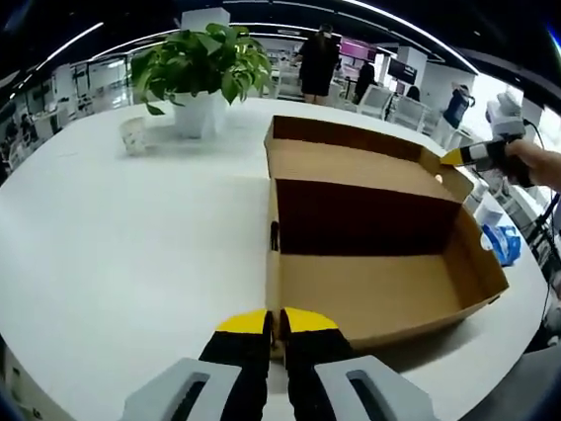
Point (403, 348) lies at roughly 0.16 m from the camera.
Point (441, 135) lies at roughly 2.66 m from the camera.
Point (340, 74) lies at roughly 2.83 m from the camera.
Point (375, 274) lies at roughly 0.22 m from the camera.
Point (403, 77) lies at roughly 2.72 m from the camera.
Point (189, 88) lies at roughly 0.36 m from the camera.
The distance of point (340, 74) from point (375, 274) is about 3.60 m.
